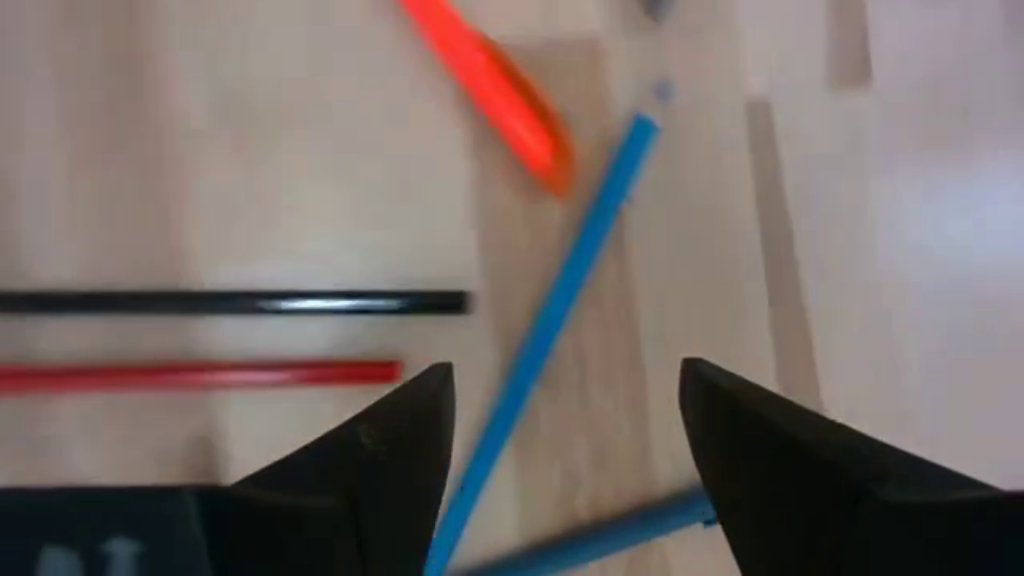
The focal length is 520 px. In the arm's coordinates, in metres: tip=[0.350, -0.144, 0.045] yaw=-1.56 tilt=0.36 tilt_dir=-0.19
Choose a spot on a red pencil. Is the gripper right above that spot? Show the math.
Red pencil: at (189, 376)
Going straight down, the gripper lands at: (539, 355)
Offset right in the picture: about -0.104 m
Offset up in the picture: about -0.005 m
Picture right, in the arm's axes = (cos(yaw), sin(yaw)) = (cos(-1.56), sin(-1.56)) = (0.011, -1.000)
Picture up, in the arm's axes = (-sin(yaw), cos(yaw)) = (1.000, 0.011)
Move = offset right * picture right + offset up * picture up = -0.104 * (0.011, -1.000) + (-0.005) * (1.000, 0.011) = (-0.006, 0.104) m
Goal = tip + move = (0.350, -0.144) + (-0.006, 0.104) = (0.344, -0.040) m
Length of the move = sqrt((-0.006)^2 + 0.104^2) = 0.104 m
Lined up (within 0.02 m)? 0.104 >= 0.02, so no
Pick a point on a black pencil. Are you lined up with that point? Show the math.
Black pencil: at (148, 303)
Going straight down, the gripper lands at: (539, 355)
Offset right in the picture: about -0.115 m
Offset up in the picture: about 0.016 m
Picture right, in the arm's axes = (cos(yaw), sin(yaw)) = (cos(-1.56), sin(-1.56)) = (0.011, -1.000)
Picture up, in the arm's axes = (-sin(yaw), cos(yaw)) = (1.000, 0.011)
Move = offset right * picture right + offset up * picture up = -0.115 * (0.011, -1.000) + 0.016 * (1.000, 0.011) = (0.015, 0.115) m
Goal = tip + move = (0.350, -0.144) + (0.015, 0.115) = (0.365, -0.029) m
Length of the move = sqrt(0.015^2 + 0.115^2) = 0.116 m
Lined up (within 0.02 m)? 0.116 >= 0.02, so no
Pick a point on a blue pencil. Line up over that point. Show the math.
Blue pencil: at (624, 170)
Going straight down, the gripper lands at: (539, 355)
Offset right in the picture: about 0.026 m
Offset up in the picture: about 0.056 m
Picture right, in the arm's axes = (cos(yaw), sin(yaw)) = (cos(-1.56), sin(-1.56)) = (0.011, -1.000)
Picture up, in the arm's axes = (-sin(yaw), cos(yaw)) = (1.000, 0.011)
Move = offset right * picture right + offset up * picture up = 0.026 * (0.011, -1.000) + 0.056 * (1.000, 0.011) = (0.056, -0.025) m
Goal = tip + move = (0.350, -0.144) + (0.056, -0.025) = (0.406, -0.169) m
Length of the move = sqrt(0.056^2 + (-0.025)^2) = 0.061 m
Lined up already (within 0.02 m)? 0.061 >= 0.02, so no
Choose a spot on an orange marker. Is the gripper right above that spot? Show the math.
Orange marker: at (500, 88)
Going straight down, the gripper lands at: (539, 355)
Offset right in the picture: about -0.012 m
Offset up in the picture: about 0.077 m
Picture right, in the arm's axes = (cos(yaw), sin(yaw)) = (cos(-1.56), sin(-1.56)) = (0.011, -1.000)
Picture up, in the arm's axes = (-sin(yaw), cos(yaw)) = (1.000, 0.011)
Move = offset right * picture right + offset up * picture up = -0.012 * (0.011, -1.000) + 0.077 * (1.000, 0.011) = (0.077, 0.013) m
Goal = tip + move = (0.350, -0.144) + (0.077, 0.013) = (0.427, -0.131) m
Length of the move = sqrt(0.077^2 + 0.013^2) = 0.078 m
Lined up (within 0.02 m)? 0.078 >= 0.02, so no
